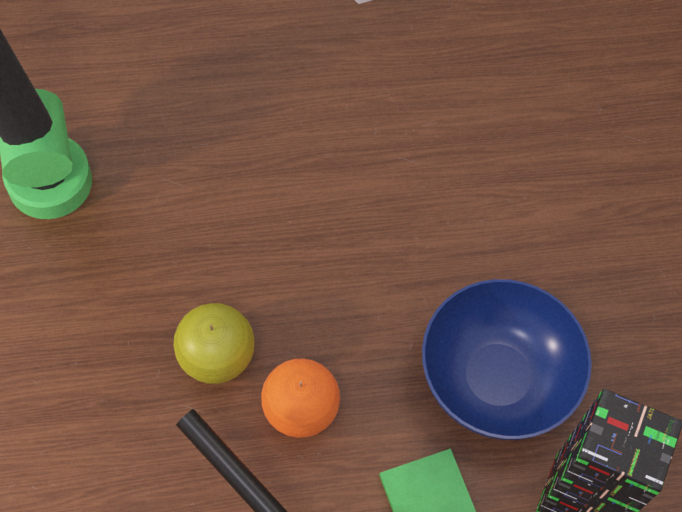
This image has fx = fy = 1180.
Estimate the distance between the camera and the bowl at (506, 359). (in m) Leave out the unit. 1.24
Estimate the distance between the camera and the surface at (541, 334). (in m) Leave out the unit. 1.24
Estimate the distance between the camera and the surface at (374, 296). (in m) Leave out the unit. 1.27
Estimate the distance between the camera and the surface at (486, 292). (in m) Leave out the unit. 1.23
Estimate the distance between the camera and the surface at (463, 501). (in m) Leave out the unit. 1.16
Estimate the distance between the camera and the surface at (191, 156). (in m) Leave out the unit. 1.33
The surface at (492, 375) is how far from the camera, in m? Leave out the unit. 1.23
